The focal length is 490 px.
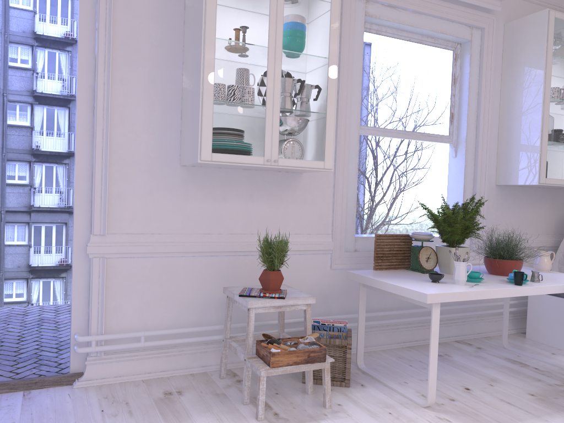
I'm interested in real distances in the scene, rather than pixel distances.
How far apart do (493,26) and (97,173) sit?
3.24 meters

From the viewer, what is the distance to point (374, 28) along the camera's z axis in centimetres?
360

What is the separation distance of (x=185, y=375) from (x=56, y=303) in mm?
3506

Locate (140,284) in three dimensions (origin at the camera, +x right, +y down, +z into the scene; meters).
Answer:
(-0.82, 0.42, 2.83)

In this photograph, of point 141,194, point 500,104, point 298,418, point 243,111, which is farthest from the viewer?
point 500,104

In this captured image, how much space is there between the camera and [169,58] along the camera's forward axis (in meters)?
2.83

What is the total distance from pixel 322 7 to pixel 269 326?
6.53 feet

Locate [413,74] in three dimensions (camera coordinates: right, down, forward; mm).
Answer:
(1018, -1061, 3786)

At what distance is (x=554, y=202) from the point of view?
4.35 metres

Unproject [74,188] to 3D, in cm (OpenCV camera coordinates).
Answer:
(-115, -13, 270)

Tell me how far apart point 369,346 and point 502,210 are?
165cm

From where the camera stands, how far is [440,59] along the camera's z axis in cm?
390

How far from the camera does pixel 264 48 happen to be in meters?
2.66

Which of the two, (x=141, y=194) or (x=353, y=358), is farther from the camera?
(x=353, y=358)

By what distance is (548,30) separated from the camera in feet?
11.9

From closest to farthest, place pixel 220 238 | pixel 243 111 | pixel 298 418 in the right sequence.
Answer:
pixel 298 418, pixel 243 111, pixel 220 238

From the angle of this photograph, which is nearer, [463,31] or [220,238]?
[220,238]

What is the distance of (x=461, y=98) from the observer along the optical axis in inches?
156

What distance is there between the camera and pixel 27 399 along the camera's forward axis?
8.10ft

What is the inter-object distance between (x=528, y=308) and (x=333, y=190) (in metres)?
1.97

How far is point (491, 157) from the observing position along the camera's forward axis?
3.99 m

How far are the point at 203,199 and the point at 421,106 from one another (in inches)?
76.7

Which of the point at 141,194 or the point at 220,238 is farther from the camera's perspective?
the point at 220,238
